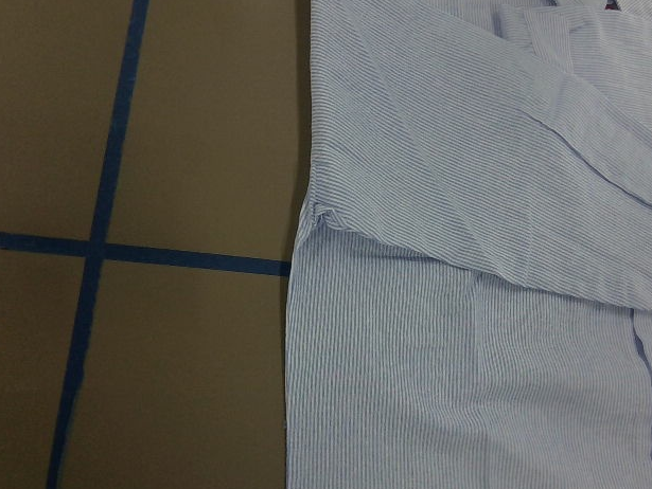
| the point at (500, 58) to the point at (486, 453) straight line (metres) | 0.289 |
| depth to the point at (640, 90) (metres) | 0.423 |
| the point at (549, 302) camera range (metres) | 0.353 |
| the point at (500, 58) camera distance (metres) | 0.382 |
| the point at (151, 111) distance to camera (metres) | 0.319 |
